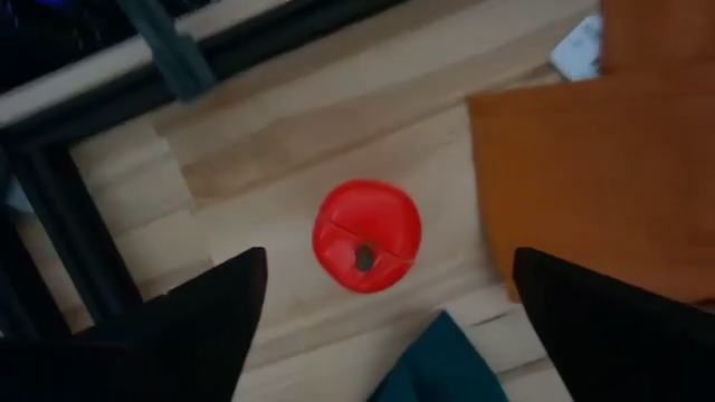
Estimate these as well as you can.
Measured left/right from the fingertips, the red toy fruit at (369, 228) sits 0.2 in left.
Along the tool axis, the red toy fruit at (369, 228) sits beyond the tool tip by 2.4 in.
